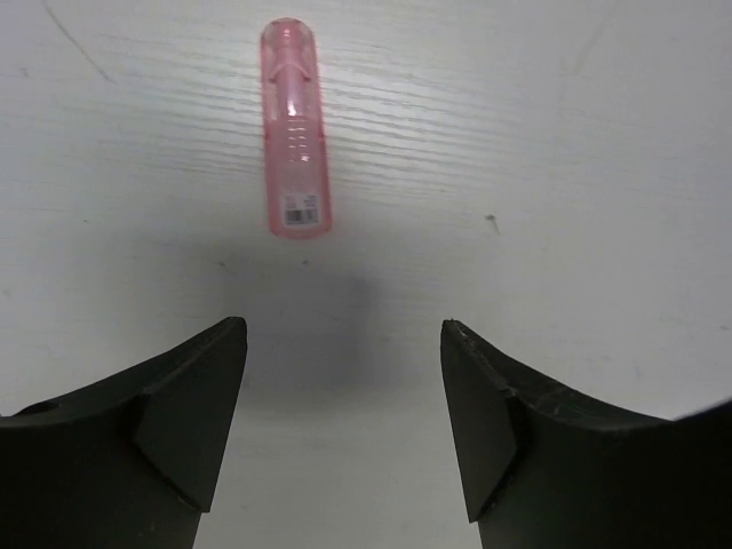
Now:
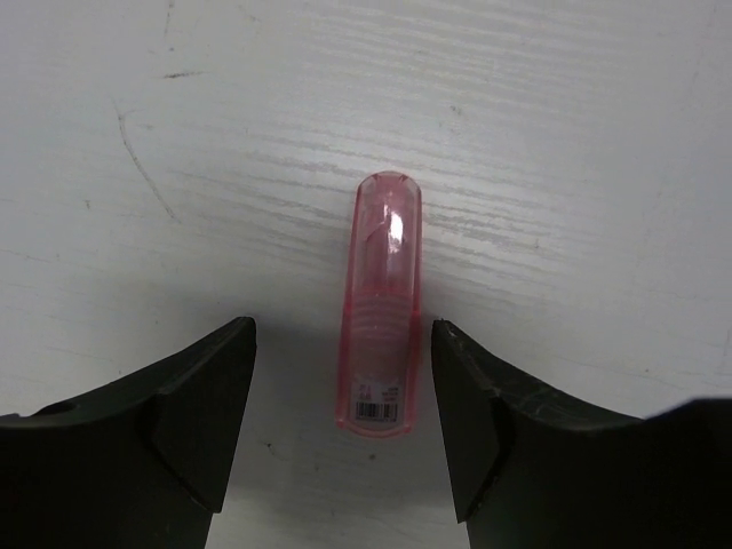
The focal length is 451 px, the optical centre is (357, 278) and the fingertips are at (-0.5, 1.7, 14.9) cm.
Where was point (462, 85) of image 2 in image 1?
out of view
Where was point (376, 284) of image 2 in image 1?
[288, 115]
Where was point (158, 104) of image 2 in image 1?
out of view
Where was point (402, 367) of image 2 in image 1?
[316, 179]
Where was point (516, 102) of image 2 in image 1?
out of view
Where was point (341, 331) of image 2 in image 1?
[265, 157]
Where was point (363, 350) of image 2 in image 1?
[284, 169]
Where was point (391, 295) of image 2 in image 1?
[301, 123]
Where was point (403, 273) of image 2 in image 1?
[308, 105]
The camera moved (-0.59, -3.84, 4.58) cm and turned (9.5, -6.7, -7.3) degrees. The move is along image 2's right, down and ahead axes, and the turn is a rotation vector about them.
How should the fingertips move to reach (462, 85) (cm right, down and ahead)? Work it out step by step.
Same point in image 1: out of view, so can't triangulate
Depth by eye ≈ 14.4 cm
Right of the camera = (x − centre x) × depth ÷ focal length = (462 − 357) × 14.4 ÷ 451 = 3.4 cm
Down from the camera = (y − centre y) × depth ÷ focal length = (85 − 278) × 14.4 ÷ 451 = -6.2 cm
Offset = (right, down, depth) − fingertips = (3.4, -6.2, 14.4) − (-0.5, 1.7, 14.9) = (3.9, -7.9, -0.5) cm
If I closed now, would that point be between the fingertips? no
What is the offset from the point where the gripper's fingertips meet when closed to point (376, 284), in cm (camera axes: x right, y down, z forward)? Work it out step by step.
Same point in image 1: (288, 115)
Lens distortion: small
Without the rotation = (288, 115) rotated by (-9.5, 6.7, 7.3) degrees = (359, 193)
Shift in y = 193 − 284 = -91 px
Pixels from centre = 193 − 278 = -85 px
Depth = (focal length × move down − pixels from centre × move ahead) ÷ shift = (451 × (-3.84) − (-85) × 4.58) ÷ (-91) = (-1731.84 − (-389.3)) ÷ (-91) = -1342.54 ÷ (-91) = 14.8 cm
Right of the camera = (x − centre x) × depth ÷ focal length = (376 − 357) × 14.8 ÷ 451 = 0.6 cm
Down from the camera = (y − centre y) × depth ÷ focal length = (284 − 278) × 14.8 ÷ 451 = 0.2 cm
Offset = (right, down, depth) − fingertips = (0.6, 0.2, 14.8) − (-0.5, 1.7, 14.9) = (1.1, -1.5, -0.1) cm
If I closed now, would that point be between the fingertips? maybe
